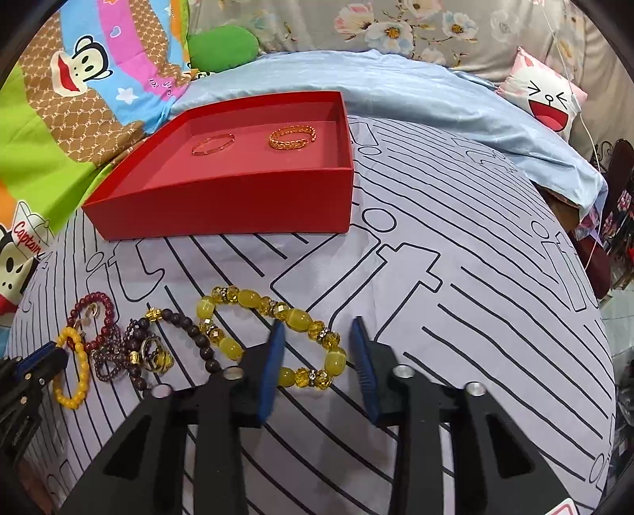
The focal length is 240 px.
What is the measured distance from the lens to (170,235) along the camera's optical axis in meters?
0.175

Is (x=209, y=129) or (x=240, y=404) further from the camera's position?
(x=209, y=129)

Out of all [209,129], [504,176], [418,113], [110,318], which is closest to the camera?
[110,318]

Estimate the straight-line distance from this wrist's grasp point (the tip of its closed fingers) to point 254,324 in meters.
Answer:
0.037

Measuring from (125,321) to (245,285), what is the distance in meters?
0.097

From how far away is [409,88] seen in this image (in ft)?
1.280

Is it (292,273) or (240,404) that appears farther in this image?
(292,273)

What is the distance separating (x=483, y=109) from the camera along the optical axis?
362 millimetres

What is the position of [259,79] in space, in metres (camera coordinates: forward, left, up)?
(0.452, 0.142, 0.451)

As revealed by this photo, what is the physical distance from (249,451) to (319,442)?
0.112 ft

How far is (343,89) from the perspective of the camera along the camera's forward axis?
1.195 ft

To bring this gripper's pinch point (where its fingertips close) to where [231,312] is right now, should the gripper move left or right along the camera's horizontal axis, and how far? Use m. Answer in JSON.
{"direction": "left", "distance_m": 0.052}

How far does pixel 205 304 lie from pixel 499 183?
1.029 feet

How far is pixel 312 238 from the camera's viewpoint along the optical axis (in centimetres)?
16.8

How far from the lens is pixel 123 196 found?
0.139 m

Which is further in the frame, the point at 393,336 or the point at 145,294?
the point at 145,294

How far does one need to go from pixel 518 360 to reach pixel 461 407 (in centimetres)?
8.4

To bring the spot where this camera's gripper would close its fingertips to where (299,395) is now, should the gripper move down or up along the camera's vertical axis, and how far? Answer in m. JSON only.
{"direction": "down", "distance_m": 0.026}

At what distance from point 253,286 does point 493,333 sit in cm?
15.1

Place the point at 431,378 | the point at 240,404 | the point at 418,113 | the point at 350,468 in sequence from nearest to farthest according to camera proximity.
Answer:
the point at 240,404 → the point at 350,468 → the point at 431,378 → the point at 418,113

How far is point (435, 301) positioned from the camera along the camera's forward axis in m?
0.134

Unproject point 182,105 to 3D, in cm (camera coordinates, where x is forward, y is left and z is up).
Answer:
(39.8, 30.2, 35.9)

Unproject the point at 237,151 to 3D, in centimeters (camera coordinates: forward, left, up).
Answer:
(26.1, 9.7, 13.8)

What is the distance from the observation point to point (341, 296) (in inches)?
5.52

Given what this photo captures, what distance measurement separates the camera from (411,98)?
1.163 ft

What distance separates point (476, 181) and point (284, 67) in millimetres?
690

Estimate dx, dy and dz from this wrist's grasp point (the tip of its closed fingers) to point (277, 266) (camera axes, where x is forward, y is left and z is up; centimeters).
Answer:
(2.5, 2.7, 3.7)
